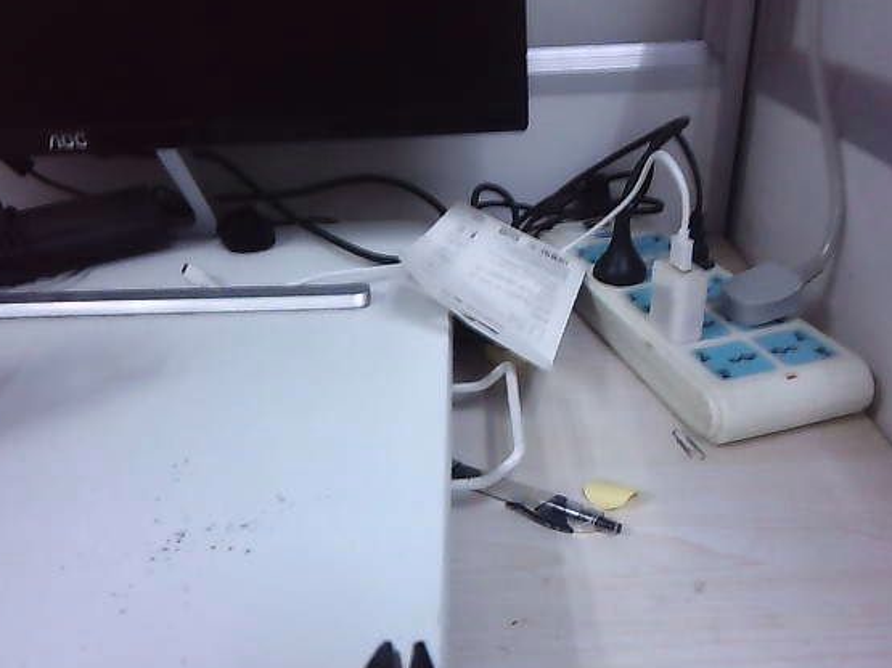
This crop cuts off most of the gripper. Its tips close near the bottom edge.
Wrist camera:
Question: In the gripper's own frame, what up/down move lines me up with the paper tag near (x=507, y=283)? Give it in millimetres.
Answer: For the arm to point straight at the paper tag near (x=507, y=283), its up/down shift in the gripper frame is 105mm down.

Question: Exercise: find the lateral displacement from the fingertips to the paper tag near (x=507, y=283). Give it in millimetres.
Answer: For the paper tag near (x=507, y=283): 23mm right.

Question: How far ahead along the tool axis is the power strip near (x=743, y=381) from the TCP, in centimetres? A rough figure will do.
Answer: 27cm more.

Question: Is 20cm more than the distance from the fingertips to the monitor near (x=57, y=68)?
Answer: No.

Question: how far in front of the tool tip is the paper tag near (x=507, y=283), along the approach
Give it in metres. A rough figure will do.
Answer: 0.34m.

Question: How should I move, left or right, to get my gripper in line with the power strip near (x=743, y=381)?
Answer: Right, no doubt.

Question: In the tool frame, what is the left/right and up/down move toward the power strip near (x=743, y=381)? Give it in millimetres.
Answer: It's 146mm right and 124mm down in the gripper's frame.

